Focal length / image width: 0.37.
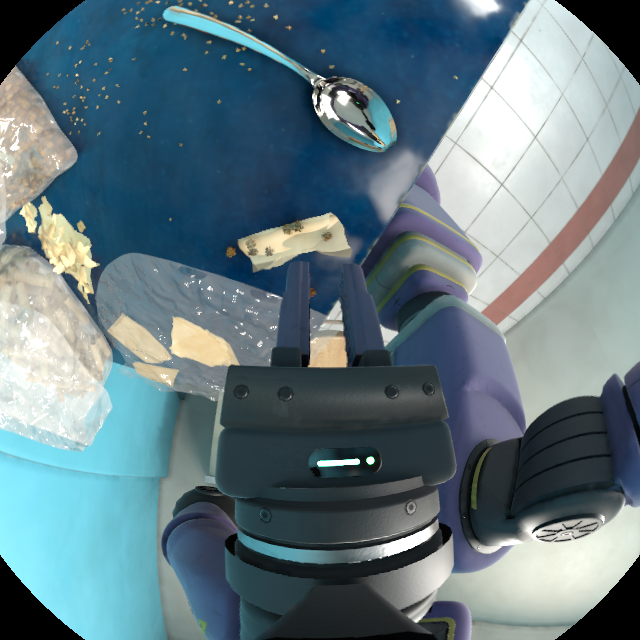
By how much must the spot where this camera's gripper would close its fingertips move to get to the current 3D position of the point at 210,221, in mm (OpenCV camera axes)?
(-70, -36, 0)

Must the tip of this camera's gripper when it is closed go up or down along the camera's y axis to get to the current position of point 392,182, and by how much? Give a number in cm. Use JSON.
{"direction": "up", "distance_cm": 5.1}

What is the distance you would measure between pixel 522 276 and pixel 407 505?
1632mm

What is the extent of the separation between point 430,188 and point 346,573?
30.15 inches

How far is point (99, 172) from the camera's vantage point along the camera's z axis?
3.30 inches

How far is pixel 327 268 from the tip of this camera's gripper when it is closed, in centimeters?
3.6

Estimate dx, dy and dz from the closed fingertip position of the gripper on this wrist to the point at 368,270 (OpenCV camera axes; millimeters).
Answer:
(87, -66, 299)

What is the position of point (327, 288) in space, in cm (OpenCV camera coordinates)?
(0.6, -2.4, 17.8)

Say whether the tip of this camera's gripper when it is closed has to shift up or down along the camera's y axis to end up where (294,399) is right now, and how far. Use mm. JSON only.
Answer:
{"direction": "down", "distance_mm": 47}

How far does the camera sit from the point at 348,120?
0.279 ft

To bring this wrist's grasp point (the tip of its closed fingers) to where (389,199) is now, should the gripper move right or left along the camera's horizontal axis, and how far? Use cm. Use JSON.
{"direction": "right", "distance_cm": 3.7}

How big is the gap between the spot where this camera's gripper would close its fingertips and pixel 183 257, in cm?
10.3

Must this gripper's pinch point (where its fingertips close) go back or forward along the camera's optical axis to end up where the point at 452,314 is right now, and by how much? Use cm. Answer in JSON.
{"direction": "forward", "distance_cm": 13.0}

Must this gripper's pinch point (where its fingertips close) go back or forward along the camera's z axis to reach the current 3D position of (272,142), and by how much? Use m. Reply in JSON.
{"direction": "back", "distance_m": 0.033}

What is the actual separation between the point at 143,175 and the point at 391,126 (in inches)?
5.43

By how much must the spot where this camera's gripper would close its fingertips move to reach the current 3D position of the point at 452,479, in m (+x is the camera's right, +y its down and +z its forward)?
(0.097, 0.144, 0.004)

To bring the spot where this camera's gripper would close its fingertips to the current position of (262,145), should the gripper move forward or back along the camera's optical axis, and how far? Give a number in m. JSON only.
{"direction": "back", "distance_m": 0.032}

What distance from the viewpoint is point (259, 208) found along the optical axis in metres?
0.12

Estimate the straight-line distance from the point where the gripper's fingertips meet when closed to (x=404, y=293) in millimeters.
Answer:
278

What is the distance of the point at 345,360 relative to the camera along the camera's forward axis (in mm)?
830
